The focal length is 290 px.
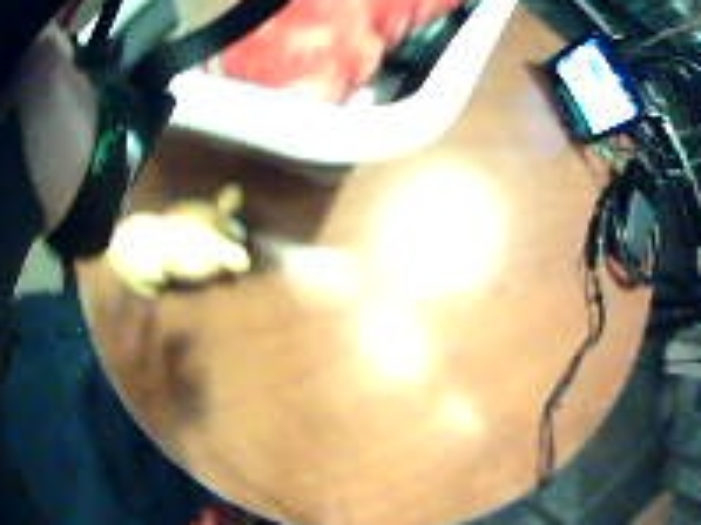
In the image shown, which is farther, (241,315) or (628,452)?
(628,452)

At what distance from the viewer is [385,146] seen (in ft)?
0.326

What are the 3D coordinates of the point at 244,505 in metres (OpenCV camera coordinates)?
(-0.101, 0.197, 0.175)

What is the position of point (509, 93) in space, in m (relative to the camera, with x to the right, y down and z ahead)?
(0.165, -0.199, 0.258)

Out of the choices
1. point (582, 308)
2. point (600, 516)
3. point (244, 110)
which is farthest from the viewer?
point (600, 516)

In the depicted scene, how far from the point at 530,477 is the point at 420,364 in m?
0.209

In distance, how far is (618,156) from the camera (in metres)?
0.260

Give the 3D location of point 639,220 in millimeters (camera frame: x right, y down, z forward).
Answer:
(352, -71, 233)

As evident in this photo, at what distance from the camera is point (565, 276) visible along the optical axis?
9.73 inches

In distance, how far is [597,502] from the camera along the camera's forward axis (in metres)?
0.982

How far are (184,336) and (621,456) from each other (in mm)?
2662

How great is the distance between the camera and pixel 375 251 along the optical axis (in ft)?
0.715

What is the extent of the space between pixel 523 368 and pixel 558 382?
6.3cm

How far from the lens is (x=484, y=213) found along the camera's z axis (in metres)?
0.236

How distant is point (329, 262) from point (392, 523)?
242mm

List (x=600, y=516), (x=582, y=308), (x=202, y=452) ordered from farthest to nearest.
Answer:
(x=600, y=516) → (x=582, y=308) → (x=202, y=452)

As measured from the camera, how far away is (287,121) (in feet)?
0.312

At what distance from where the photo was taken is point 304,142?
9.5 centimetres

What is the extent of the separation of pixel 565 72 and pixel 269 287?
386 millimetres

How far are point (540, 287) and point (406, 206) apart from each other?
156mm

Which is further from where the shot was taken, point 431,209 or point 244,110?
point 431,209

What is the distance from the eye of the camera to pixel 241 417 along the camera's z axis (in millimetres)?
188

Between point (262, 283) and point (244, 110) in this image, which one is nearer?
point (244, 110)
